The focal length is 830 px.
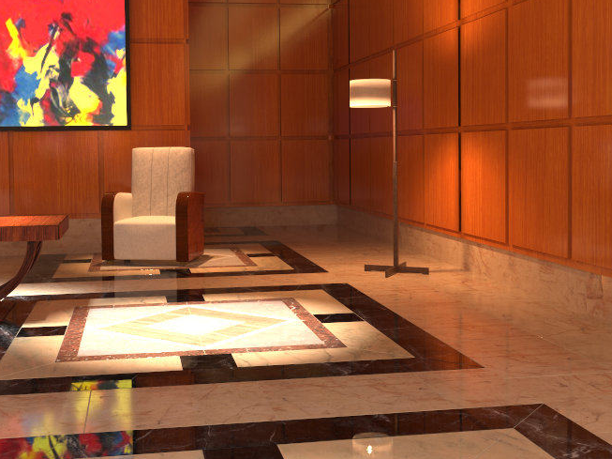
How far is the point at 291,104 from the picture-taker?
1003 centimetres

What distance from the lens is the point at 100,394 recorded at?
10.6ft

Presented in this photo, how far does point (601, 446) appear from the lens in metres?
2.68

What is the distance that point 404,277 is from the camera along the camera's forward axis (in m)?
6.08

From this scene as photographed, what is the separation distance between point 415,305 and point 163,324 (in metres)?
1.51

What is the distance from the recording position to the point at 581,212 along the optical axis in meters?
4.68

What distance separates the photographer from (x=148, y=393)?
3230mm

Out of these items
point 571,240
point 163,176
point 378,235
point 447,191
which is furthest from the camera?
point 378,235

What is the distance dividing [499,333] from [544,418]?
1.32m

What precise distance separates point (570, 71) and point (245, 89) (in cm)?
567

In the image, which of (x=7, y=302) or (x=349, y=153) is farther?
(x=349, y=153)

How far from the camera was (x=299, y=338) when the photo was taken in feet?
13.6

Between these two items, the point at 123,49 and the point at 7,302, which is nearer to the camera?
the point at 7,302

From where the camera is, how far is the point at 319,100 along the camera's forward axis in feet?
33.2

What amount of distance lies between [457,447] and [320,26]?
8.00 metres

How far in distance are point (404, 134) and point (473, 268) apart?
1802 millimetres

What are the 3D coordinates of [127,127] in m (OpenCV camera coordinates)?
(-1.62, -0.93, 7.47)

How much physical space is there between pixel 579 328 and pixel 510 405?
4.81ft

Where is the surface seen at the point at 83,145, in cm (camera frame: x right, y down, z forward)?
(-203, -77, 747)

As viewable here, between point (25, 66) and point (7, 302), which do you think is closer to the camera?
point (7, 302)

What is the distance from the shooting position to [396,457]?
2.58 meters

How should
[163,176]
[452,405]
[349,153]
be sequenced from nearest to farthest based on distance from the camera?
[452,405] → [163,176] → [349,153]

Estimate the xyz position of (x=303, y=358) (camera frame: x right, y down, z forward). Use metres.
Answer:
(-0.01, 0.57, 3.77)
